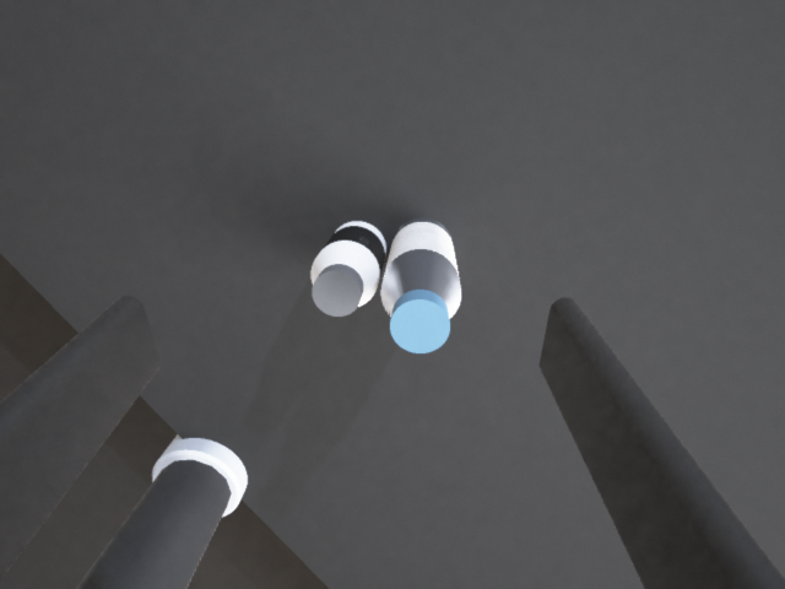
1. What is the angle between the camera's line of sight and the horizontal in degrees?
67
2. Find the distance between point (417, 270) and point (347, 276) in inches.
1.8
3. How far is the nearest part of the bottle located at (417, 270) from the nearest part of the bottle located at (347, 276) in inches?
0.2
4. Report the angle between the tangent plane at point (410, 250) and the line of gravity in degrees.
0
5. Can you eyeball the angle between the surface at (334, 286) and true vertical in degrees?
90
